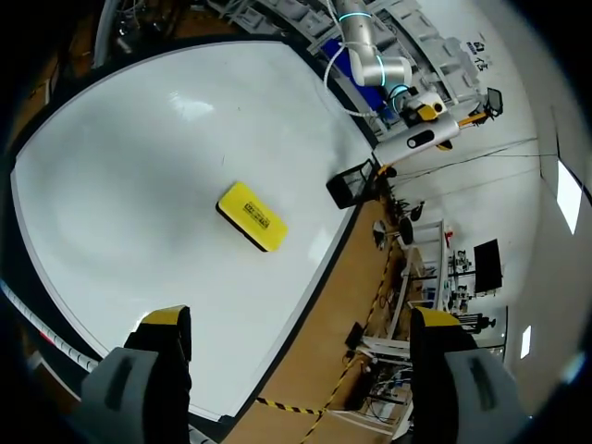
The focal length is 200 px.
[request] Distance between the black holder at (355, 183) and the eraser at (252, 215) please
In cm, please.
[reply] 23.5
[request] How much length does the eraser have (cm)?
[reply] 11.3
[request] Please compare the black holder and the eraser and say which is nearer to the camera.
[reply] eraser
